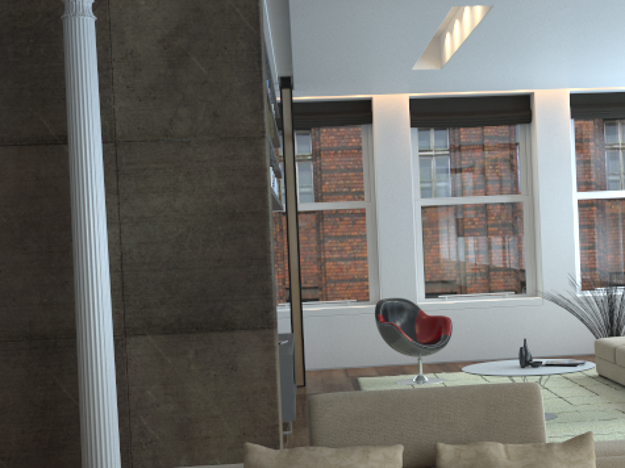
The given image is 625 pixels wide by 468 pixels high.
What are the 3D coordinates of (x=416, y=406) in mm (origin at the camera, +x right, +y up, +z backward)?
(344, -573, -3837)

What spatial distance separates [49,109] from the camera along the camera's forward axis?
6.16 meters

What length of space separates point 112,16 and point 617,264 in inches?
339

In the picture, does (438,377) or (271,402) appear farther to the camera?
(438,377)

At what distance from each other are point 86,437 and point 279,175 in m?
5.34

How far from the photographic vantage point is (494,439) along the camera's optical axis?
3.81 m

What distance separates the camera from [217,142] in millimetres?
6170

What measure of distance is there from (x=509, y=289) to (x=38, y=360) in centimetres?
803

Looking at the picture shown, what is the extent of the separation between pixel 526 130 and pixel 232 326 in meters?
7.88

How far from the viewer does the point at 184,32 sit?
6171 millimetres

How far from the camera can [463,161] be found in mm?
13345

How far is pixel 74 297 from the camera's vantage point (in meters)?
6.16

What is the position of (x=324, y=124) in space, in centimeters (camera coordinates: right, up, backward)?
(14, 123, -1319)

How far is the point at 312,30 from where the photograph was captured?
871 centimetres

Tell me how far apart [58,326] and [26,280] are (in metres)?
0.29

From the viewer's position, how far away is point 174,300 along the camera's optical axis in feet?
20.2

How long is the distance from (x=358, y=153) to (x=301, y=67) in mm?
2898

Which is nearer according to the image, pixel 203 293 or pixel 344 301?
pixel 203 293

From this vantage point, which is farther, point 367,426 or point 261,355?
point 261,355

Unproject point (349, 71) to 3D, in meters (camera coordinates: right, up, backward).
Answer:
(0.35, 1.51, -10.91)

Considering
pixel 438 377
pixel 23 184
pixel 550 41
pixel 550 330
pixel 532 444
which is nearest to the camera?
pixel 532 444

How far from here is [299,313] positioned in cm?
1153

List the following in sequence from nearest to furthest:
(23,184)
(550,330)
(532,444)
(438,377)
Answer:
(532,444) < (23,184) < (438,377) < (550,330)
